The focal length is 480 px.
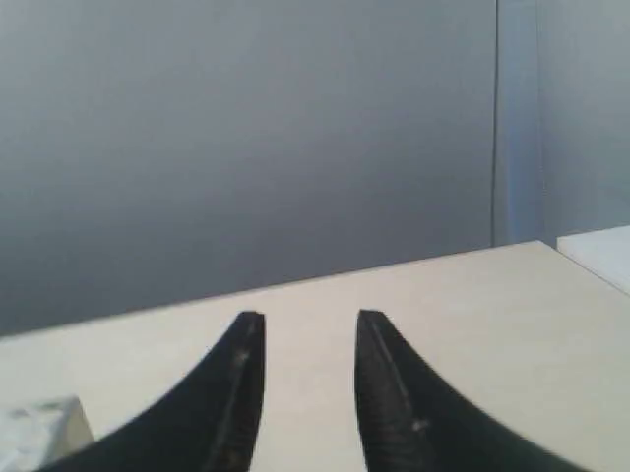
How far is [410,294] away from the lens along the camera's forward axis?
608mm

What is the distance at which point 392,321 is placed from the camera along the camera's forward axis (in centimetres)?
55.7

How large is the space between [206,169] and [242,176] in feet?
0.218

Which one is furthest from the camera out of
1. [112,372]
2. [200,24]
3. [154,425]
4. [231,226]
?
[231,226]

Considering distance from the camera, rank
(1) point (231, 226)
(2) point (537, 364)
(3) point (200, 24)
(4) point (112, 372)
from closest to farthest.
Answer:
(2) point (537, 364), (4) point (112, 372), (3) point (200, 24), (1) point (231, 226)

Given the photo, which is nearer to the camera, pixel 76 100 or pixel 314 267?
pixel 76 100

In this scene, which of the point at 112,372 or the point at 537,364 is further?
the point at 112,372

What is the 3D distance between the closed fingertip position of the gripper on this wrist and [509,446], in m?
0.061

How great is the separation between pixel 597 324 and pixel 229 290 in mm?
651

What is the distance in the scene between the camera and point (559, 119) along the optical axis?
0.846 m

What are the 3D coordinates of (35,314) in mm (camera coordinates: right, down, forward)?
(-553, 198, 975)

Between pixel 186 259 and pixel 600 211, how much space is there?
0.751 m

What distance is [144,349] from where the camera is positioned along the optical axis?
0.585 metres

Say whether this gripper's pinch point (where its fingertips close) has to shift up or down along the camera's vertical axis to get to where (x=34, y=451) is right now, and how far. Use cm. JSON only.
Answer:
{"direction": "down", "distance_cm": 12.7}

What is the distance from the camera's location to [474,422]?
0.072 metres

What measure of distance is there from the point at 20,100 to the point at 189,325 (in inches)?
20.56

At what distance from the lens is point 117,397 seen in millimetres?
509

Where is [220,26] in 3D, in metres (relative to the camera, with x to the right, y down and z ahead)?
(-0.152, -0.309, 0.798)

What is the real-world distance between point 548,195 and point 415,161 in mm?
257

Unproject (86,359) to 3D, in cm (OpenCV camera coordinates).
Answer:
(-27.3, 17.3, 58.6)

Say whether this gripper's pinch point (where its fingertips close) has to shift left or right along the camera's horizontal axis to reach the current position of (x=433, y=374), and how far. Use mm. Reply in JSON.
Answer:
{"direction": "right", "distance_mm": 22}

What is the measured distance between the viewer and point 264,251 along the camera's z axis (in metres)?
0.937

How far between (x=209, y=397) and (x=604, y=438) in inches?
15.72

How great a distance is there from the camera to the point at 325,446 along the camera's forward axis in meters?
0.403

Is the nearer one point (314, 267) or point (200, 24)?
point (200, 24)

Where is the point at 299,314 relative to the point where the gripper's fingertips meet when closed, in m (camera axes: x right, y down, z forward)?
(-0.017, 0.092, 0.483)

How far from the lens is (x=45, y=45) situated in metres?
0.798
